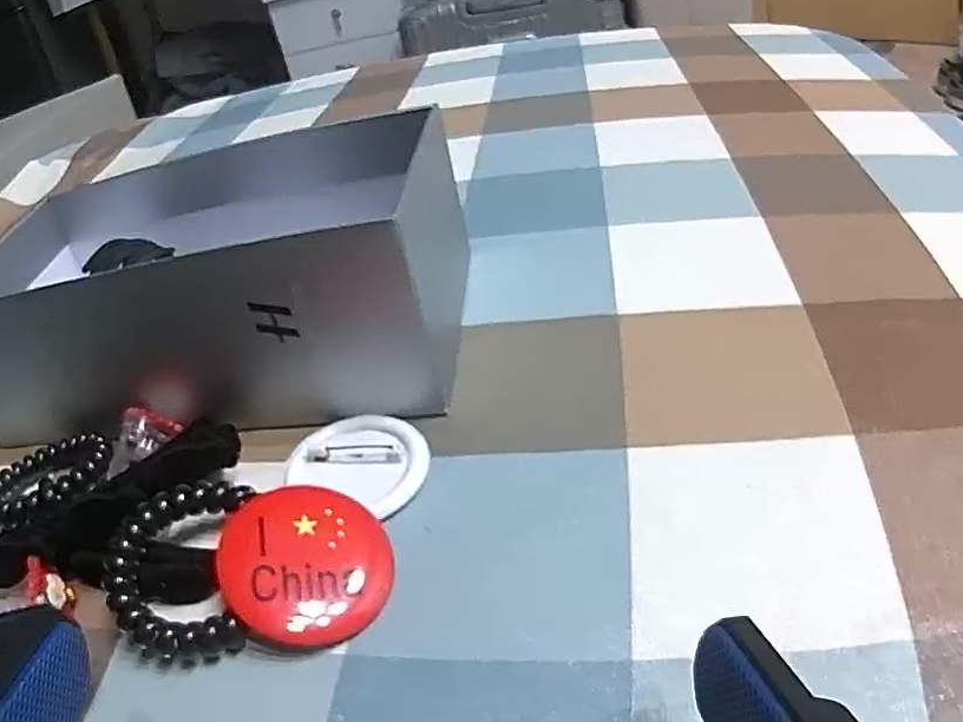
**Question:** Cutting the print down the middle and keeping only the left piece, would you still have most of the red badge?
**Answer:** yes

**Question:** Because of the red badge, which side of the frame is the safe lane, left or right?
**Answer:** right

